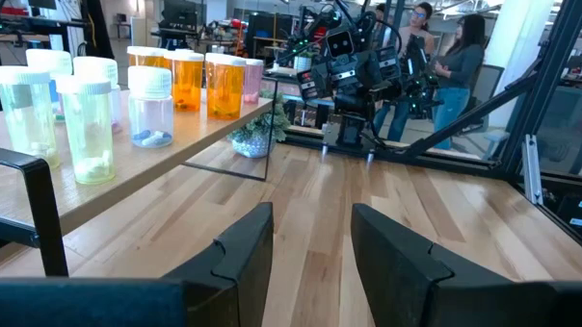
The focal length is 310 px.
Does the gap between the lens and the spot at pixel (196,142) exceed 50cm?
No.
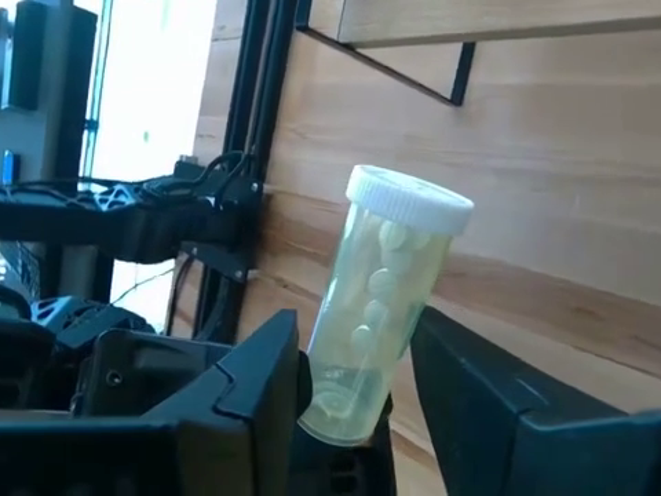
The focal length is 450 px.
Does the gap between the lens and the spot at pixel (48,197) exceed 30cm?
Yes.
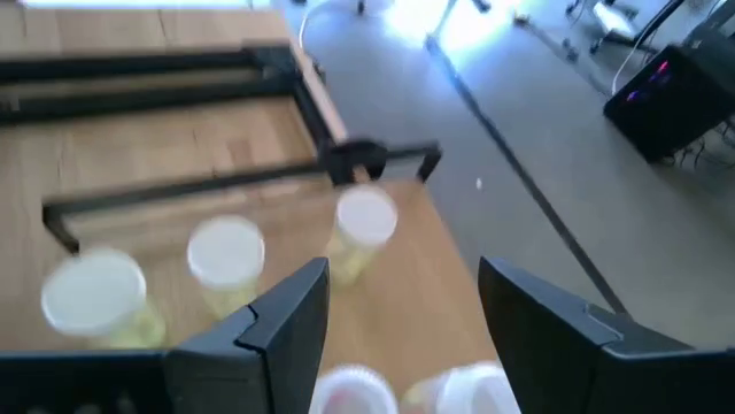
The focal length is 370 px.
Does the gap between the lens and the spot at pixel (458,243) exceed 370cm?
No.
